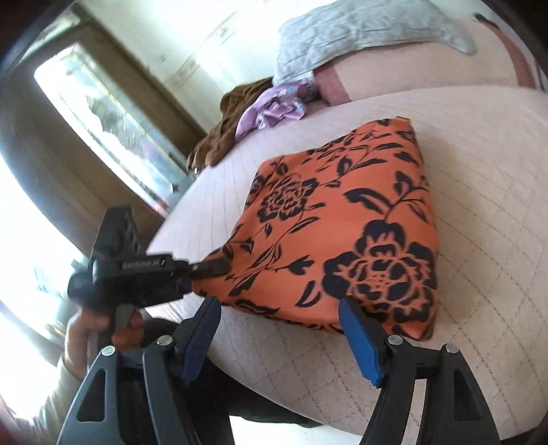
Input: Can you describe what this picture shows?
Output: An orange pillow with a black floral pattern lies on a bed with a pale quilted cover, with other pillows and some clothing or cloth further back and a hand-held gripper reaching in from the left.
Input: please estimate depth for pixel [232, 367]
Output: 0.198m
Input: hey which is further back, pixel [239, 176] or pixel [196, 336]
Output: pixel [239, 176]
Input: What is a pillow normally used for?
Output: Resting your head on.
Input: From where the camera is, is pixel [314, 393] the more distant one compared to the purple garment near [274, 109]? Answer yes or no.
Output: no
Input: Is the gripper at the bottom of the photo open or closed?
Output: Open.
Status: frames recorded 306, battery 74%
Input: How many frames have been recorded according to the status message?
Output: The status message says 306 frames have been recorded.
